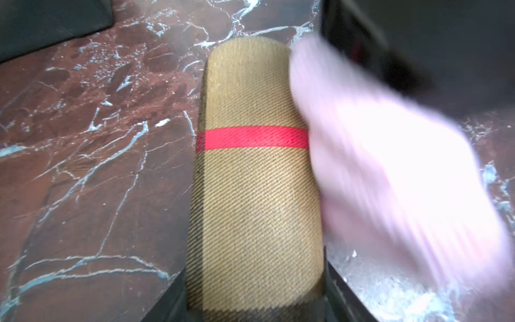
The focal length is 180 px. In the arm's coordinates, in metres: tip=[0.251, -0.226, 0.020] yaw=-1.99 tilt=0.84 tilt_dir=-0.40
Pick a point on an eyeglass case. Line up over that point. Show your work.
Eyeglass case: pixel (256, 195)
Where the gripper would land: (257, 258)
Error right in the picture ~ 0.000 m
Error up in the picture ~ 0.026 m
Picture right, in the arm's axes = (cos(yaw), sin(yaw)) = (cos(-1.99), sin(-1.99)) = (-0.407, -0.913)
Picture up, in the arm's axes = (-sin(yaw), cos(yaw)) = (0.913, -0.407)
Move = error right * picture right + error up * picture up = 0.000 * (-0.407, -0.913) + 0.026 * (0.913, -0.407) = (0.024, -0.011) m
Goal = tip + move = (0.251, -0.226) + (0.024, -0.011) = (0.275, -0.237) m
Length of the move = sqrt(0.024**2 + (-0.011)**2) = 0.026 m
Already lined up (within 0.02 m)? 0.026 >= 0.02, so no
